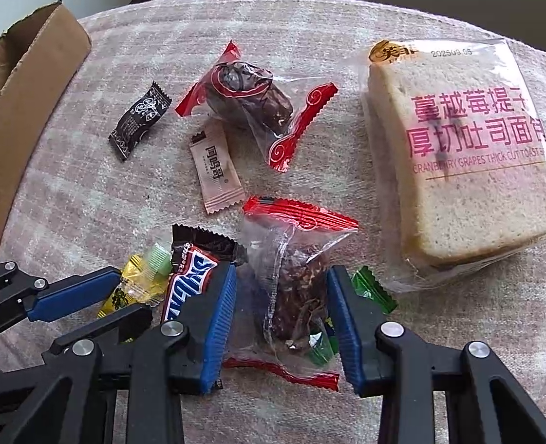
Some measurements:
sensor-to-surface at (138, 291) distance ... 141 mm
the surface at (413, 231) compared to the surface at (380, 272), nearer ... the surface at (413, 231)
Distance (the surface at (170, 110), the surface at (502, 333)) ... 233 mm
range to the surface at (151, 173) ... 168 mm
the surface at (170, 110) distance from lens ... 177 mm
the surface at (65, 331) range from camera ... 150 mm
